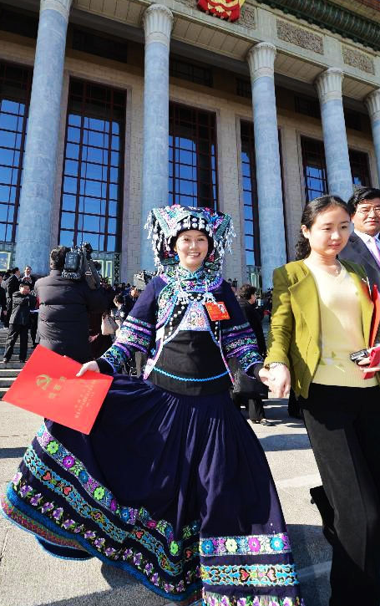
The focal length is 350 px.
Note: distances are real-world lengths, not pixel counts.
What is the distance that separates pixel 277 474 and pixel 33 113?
12.9 metres

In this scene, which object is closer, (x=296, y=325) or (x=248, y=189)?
(x=296, y=325)

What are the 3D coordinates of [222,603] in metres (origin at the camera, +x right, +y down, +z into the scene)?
(0.12, 1.15, 1.33)

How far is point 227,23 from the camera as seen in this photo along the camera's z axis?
1468cm

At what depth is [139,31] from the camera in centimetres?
1509

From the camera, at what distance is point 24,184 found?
11.2m

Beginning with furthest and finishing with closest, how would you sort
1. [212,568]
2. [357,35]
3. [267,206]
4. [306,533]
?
[357,35] > [267,206] > [306,533] > [212,568]

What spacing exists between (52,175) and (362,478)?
41.0 feet

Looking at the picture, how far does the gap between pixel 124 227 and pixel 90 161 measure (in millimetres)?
3626

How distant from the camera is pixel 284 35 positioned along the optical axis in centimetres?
1587

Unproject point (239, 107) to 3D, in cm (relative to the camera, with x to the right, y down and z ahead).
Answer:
(268, -1066, 1930)

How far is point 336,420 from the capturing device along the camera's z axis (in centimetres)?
150

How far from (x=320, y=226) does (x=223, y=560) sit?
1516 mm

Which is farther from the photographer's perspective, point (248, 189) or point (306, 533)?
point (248, 189)

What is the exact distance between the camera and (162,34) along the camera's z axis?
1337cm

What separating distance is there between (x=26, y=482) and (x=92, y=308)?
2.59 meters

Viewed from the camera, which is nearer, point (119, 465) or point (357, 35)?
point (119, 465)

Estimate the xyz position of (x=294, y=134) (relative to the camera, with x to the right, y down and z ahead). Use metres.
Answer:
(6.02, -9.72, 20.38)

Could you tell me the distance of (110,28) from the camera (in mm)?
15456

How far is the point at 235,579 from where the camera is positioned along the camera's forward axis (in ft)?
4.55

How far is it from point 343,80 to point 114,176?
12145 millimetres

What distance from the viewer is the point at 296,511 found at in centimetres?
241

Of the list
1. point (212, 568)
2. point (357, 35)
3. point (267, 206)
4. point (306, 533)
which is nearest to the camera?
point (212, 568)
